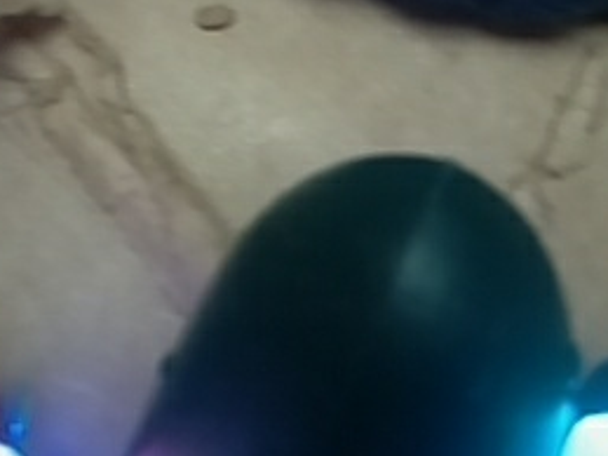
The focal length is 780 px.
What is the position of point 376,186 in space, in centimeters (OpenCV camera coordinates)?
(0.7, -0.4, 7.3)

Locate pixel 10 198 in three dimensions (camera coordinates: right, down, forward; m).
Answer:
(-0.024, -0.002, 0.062)

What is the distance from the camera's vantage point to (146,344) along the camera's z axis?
6.4 cm

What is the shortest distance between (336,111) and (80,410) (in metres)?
0.03

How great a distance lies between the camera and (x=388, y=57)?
0.233ft

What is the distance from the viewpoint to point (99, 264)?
6.3cm

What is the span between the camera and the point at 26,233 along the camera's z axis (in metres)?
0.06

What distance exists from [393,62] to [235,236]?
2.2 cm

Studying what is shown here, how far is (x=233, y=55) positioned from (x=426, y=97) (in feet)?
0.06

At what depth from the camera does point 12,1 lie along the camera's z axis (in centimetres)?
6.5

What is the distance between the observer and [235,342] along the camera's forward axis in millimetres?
70

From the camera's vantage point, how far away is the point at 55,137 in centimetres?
6.3

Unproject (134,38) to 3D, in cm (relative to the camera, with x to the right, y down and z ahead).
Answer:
(-1.5, -1.7, 6.7)

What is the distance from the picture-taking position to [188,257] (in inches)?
2.57

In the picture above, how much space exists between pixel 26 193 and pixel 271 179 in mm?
21

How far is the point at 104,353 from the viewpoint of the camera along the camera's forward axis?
6.3cm
